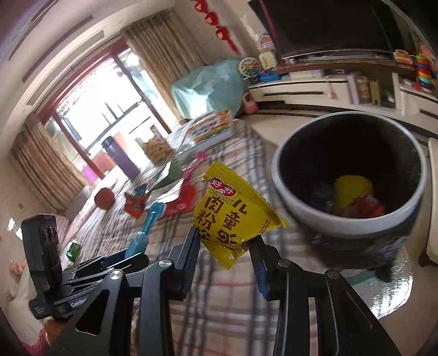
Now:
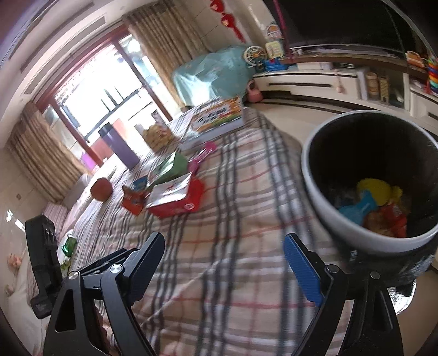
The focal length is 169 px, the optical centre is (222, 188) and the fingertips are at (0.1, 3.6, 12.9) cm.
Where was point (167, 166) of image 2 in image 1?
[163, 174]
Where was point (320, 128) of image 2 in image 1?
[295, 132]
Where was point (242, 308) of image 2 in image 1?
[220, 287]
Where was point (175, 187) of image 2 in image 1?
[170, 190]
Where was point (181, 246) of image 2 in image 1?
[174, 240]
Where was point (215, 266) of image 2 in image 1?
[200, 253]
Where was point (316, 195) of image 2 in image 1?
[283, 190]
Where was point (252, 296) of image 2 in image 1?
[229, 277]
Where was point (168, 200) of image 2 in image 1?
[163, 202]
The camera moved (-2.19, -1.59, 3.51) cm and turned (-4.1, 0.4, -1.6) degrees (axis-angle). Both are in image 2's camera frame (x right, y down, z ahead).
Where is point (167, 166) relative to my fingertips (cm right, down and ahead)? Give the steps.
In image 1: (163, 174)
Lens distortion: small
Without the rotation = (163, 174) rotated by (4.1, -0.4, 1.6) degrees = (162, 160)
Disparity in y = 160 - 166 = -6 px, too small to triangulate
Estimated depth ≈ 27.6 cm
Right of the camera ≈ -9.5 cm
Down from the camera ≈ -3.7 cm
Offset = (right, down, depth) - fingertips = (-9.5, -3.7, 27.6) - (0.1, 3.6, 12.9) = (-9.6, -7.3, 14.7) cm
Between the fingers? no
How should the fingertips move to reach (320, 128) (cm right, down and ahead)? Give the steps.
In image 1: (295, 132)
Lens distortion: too large to triangulate
Estimated depth ≈ 18.4 cm
Right of the camera ≈ 12.8 cm
Down from the camera ≈ -7.9 cm
Offset = (right, down, depth) - fingertips = (12.8, -7.9, 18.4) - (0.1, 3.6, 12.9) = (12.7, -11.5, 5.5) cm
Between the fingers? no
